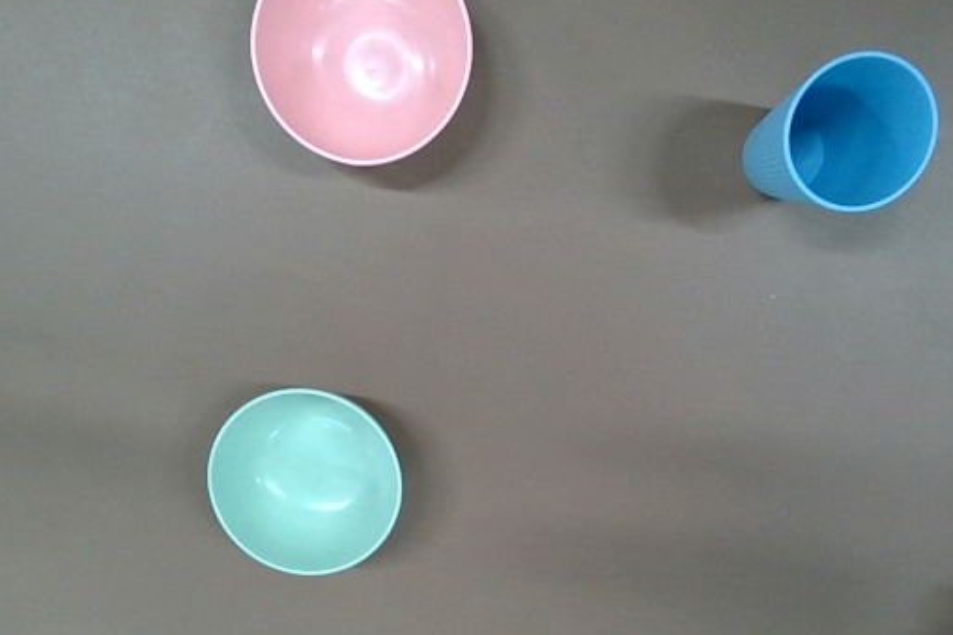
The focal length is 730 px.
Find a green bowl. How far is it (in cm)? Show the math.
Position in the image: (305, 480)
Endpoints: (208, 481), (400, 481)
Apparent size = 400 − 208 = 192 px
Actual size ≈ 13.5 cm
Distance = focal length × actual size ÷ apparent size = 730 × 13.5 ÷ 192 = 51.3 cm
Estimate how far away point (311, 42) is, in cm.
46.6
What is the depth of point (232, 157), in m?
0.51
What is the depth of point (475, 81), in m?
0.49
